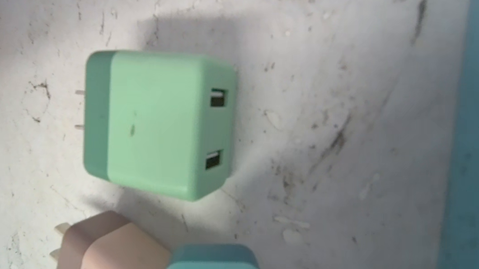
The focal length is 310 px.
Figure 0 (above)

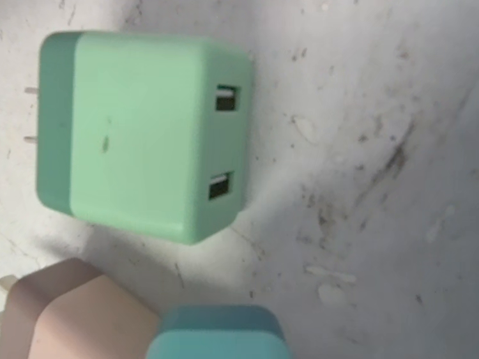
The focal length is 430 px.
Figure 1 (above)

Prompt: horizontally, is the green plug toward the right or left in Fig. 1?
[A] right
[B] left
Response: [B] left

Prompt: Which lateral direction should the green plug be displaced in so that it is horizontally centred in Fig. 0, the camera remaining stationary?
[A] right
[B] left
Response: [A] right

